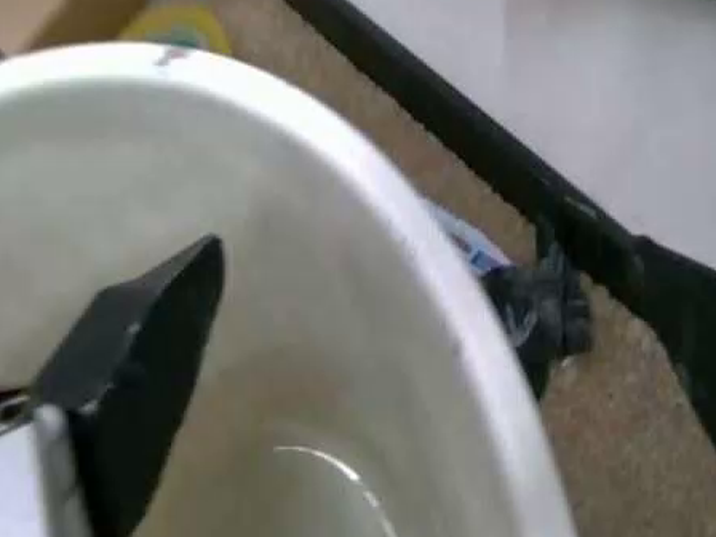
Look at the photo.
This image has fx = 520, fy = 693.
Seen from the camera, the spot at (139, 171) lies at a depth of 0.164 m.
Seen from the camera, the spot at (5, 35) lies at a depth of 0.454 m.
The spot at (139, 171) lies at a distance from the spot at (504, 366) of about 0.118 m.
